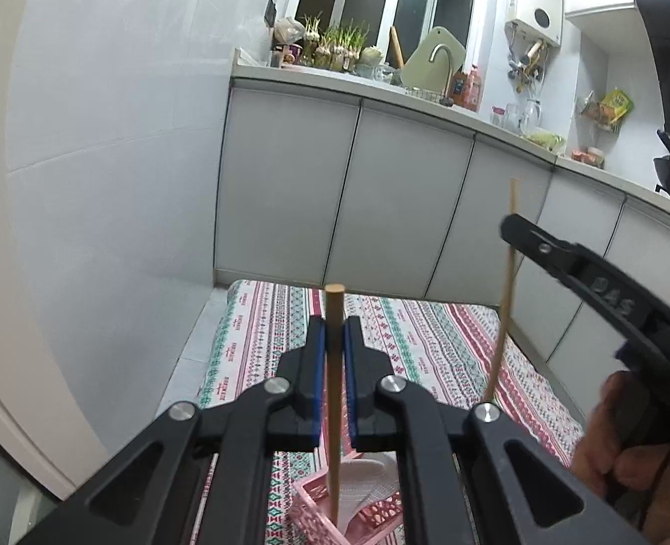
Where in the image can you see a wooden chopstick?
(332, 383)

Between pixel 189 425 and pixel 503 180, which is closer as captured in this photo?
pixel 189 425

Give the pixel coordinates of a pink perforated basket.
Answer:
[317, 528]

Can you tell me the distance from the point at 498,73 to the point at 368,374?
1.837 metres

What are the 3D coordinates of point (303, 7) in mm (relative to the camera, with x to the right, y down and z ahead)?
(-170, -1423, 1191)

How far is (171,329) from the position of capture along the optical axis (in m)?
0.657

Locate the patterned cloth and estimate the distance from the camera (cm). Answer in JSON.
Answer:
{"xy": [411, 334], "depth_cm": 56.6}

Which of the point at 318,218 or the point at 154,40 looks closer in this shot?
the point at 154,40

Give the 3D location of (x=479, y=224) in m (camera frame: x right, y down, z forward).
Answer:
(0.544, -0.173, 1.057)

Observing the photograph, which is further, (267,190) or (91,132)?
(267,190)

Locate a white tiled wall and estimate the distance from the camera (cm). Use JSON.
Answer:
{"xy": [113, 159], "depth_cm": 32.1}

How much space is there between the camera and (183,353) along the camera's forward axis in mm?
748

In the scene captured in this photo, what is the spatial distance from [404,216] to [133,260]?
0.831 m

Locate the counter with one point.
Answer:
[389, 89]

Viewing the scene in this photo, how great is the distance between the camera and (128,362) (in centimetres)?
44.2

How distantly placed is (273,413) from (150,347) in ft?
1.969

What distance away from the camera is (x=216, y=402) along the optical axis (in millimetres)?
341

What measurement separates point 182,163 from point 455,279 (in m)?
1.033

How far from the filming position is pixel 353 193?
3.123 feet

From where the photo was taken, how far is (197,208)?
0.734 m

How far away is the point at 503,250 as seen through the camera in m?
1.127

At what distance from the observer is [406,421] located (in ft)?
0.227
